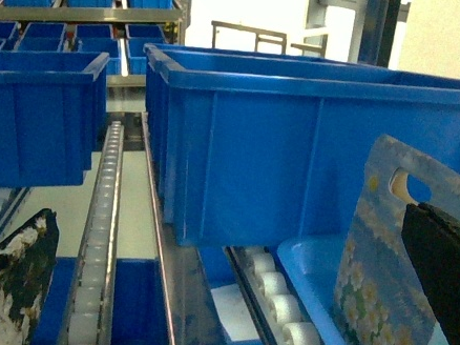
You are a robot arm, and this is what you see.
Operator: how do i move the hand so it points straight at the flower gift bag, left/right and up/down
Robot: Right by 4.4 inches / down by 7.0 inches
Operator: Teleop check — nudging the hand 7 inches forward, would it still be short of the flower gift bag? True or false?
Robot: False
